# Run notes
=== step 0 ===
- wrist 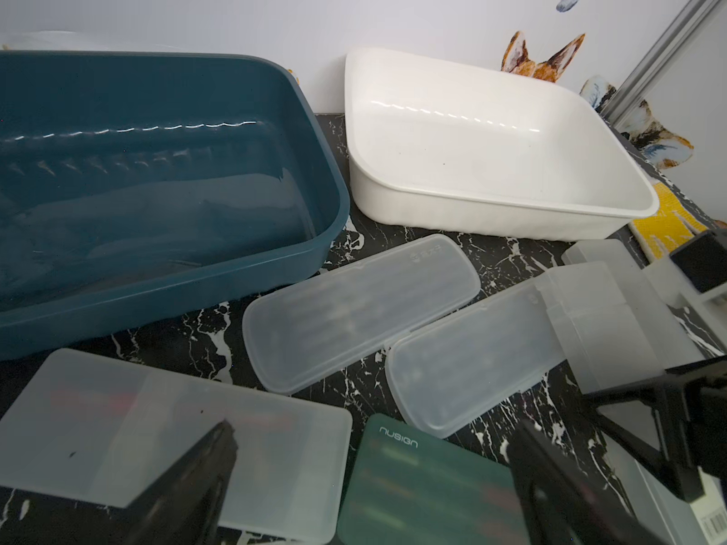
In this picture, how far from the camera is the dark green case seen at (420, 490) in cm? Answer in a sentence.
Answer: From the look of it, the dark green case seen at (420, 490) is 19.5 centimeters from the camera.
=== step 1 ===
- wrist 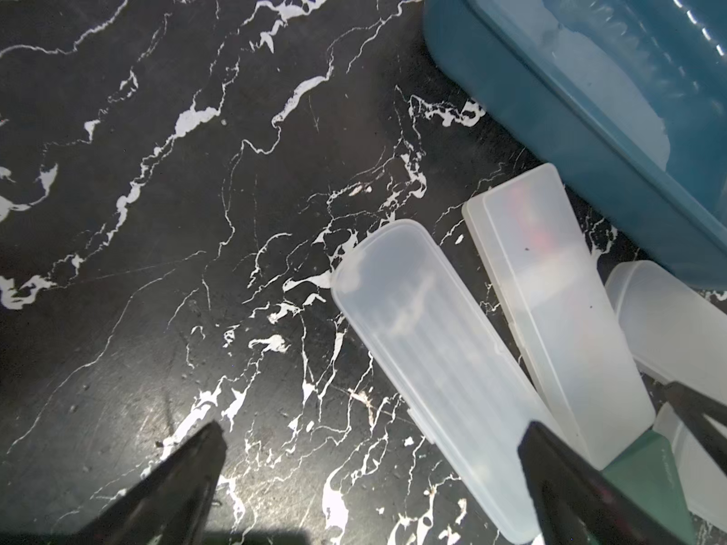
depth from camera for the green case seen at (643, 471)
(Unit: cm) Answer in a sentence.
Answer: From the look of it, the green case seen at (643, 471) is 21.5 centimeters from the camera.
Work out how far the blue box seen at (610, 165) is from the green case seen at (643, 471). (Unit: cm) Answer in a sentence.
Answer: In the real scene, the blue box seen at (610, 165) and the green case seen at (643, 471) are separated by 20.6 centimeters, point to point.
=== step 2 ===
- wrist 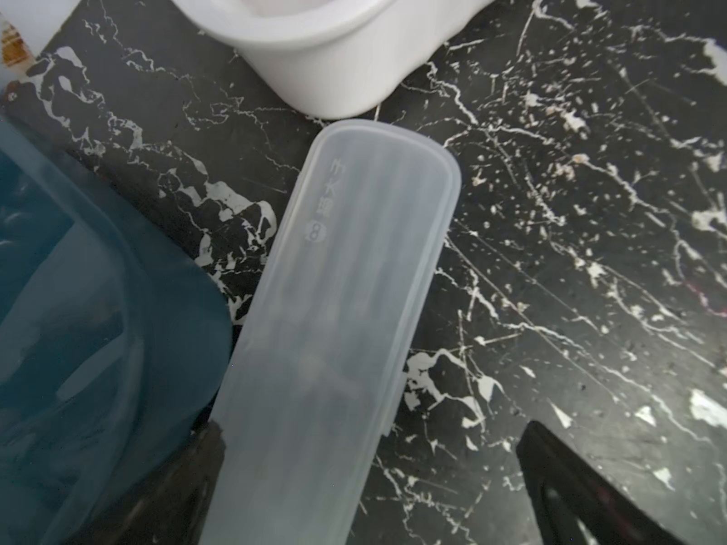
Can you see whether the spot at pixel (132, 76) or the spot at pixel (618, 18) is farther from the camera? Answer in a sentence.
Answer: Ranking the spot at pixel (132, 76) and the spot at pixel (618, 18) by depth, the farther comes out as the spot at pixel (132, 76).
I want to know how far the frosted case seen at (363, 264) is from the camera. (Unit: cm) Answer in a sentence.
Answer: Along the camera's viewing axis, the frosted case seen at (363, 264) is 14.8 centimeters out.
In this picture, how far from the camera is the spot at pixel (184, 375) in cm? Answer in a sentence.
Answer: From the lens, the spot at pixel (184, 375) is about 11.6 centimeters away.
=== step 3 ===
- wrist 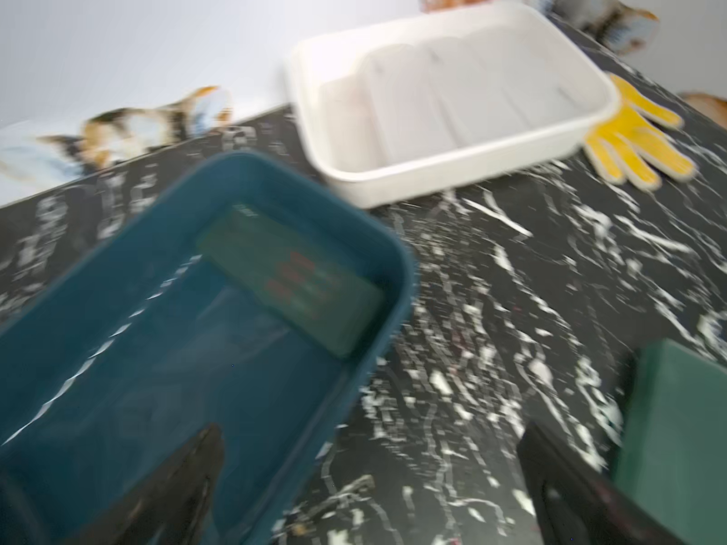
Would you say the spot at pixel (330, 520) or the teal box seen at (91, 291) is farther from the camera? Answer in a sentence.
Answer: When the spot at pixel (330, 520) and the teal box seen at (91, 291) are compared by camera distance, the farther is the teal box seen at (91, 291).
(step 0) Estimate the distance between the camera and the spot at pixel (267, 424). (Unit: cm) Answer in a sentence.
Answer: Along the camera's viewing axis, the spot at pixel (267, 424) is 20.1 centimeters out.
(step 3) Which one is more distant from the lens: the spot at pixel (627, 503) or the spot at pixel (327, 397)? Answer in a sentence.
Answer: Given the spot at pixel (627, 503) and the spot at pixel (327, 397), the farther one from the lens is the spot at pixel (327, 397).
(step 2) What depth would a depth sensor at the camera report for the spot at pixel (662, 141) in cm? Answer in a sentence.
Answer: From the look of it, the spot at pixel (662, 141) is 13.3 centimeters from the camera.
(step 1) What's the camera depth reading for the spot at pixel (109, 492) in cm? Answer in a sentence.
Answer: The photo places the spot at pixel (109, 492) at a depth of 17.1 centimeters.
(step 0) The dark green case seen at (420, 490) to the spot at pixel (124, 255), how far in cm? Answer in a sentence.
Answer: Between the dark green case seen at (420, 490) and the spot at pixel (124, 255), the distance is 28.2 centimeters.
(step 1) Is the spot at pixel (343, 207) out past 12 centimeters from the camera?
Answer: Yes.
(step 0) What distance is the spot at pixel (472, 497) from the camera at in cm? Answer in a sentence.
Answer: Relative to the camera, the spot at pixel (472, 497) sits at a depth of 19.8 centimeters.
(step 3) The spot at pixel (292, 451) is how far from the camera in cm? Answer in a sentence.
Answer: From where the picture was taken, the spot at pixel (292, 451) is about 25.8 centimeters away.
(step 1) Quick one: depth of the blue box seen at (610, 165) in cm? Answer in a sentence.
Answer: The camera sees the blue box seen at (610, 165) at a depth of 18.4 centimeters.
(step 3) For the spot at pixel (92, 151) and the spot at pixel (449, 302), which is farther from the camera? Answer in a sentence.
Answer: Given the spot at pixel (92, 151) and the spot at pixel (449, 302), the farther one from the lens is the spot at pixel (92, 151).
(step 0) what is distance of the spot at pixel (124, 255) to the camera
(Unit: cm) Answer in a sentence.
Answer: Along the camera's viewing axis, the spot at pixel (124, 255) is 26.1 centimeters out.
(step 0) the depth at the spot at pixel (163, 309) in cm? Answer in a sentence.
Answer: The range from the camera to the spot at pixel (163, 309) is 21.7 centimeters.
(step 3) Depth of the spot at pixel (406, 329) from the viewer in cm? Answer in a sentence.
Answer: From the look of it, the spot at pixel (406, 329) is 29.8 centimeters from the camera.
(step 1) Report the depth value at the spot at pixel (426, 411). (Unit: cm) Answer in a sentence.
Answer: The depth of the spot at pixel (426, 411) is 20.1 centimeters.
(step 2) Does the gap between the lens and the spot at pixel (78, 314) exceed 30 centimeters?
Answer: No.
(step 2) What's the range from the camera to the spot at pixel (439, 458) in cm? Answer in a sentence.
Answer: The depth at the spot at pixel (439, 458) is 13.7 centimeters.
